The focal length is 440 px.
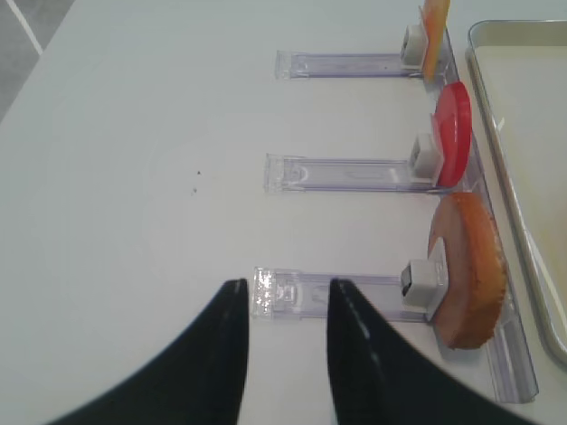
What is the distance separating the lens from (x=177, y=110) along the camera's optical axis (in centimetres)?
45.1

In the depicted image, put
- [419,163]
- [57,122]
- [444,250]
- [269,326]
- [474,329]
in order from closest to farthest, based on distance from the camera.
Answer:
[474,329] → [444,250] → [269,326] → [419,163] → [57,122]

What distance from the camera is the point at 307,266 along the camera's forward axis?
1.138ft

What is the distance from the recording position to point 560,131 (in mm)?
403

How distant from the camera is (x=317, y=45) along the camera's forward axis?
496mm

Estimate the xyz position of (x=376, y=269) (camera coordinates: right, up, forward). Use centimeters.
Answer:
(7.1, -4.4, 34.2)

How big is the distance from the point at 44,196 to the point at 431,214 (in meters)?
0.336

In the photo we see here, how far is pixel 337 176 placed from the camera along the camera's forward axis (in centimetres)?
39.3

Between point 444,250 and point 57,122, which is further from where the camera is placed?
point 57,122

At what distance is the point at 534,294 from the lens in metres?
0.325

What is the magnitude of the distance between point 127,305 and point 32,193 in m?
0.152

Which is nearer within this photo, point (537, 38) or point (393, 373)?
point (393, 373)

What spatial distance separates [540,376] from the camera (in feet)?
0.981

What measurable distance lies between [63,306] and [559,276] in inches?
14.55

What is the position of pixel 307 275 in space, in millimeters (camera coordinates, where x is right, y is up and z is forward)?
(18, -48, 343)

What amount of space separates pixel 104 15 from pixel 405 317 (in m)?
0.507

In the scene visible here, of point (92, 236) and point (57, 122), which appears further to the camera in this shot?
point (57, 122)

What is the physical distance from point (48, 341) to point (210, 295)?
11.8 centimetres

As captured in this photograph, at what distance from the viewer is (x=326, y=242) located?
0.357 m

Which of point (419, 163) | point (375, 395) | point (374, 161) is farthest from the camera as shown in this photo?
point (374, 161)

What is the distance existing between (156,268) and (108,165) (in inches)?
4.91

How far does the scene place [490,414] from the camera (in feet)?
0.207

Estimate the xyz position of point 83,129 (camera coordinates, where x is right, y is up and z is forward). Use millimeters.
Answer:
(-199, 83, 442)
